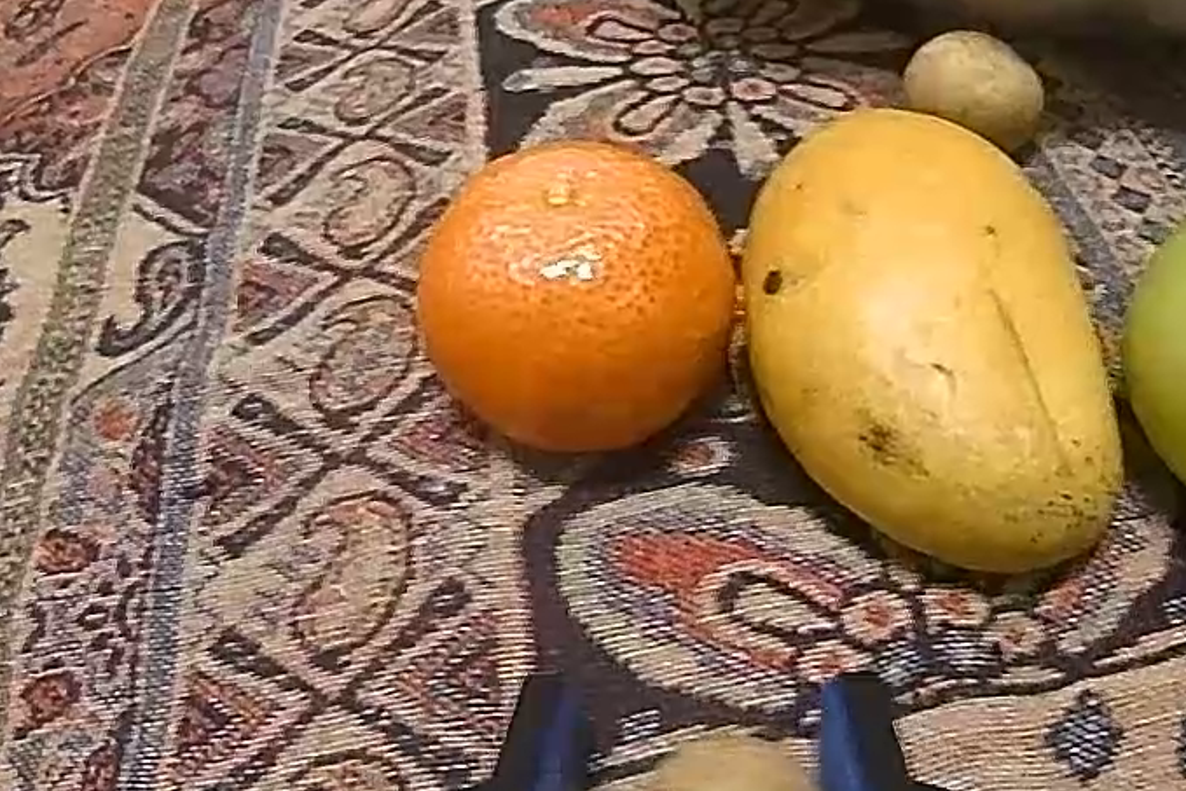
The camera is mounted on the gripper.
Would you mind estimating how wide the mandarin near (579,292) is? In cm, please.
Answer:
4.3 centimetres
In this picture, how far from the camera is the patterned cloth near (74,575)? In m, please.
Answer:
0.141 metres
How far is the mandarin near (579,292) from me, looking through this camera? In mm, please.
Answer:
136 millimetres
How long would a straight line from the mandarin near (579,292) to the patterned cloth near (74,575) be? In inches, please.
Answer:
3.4 inches
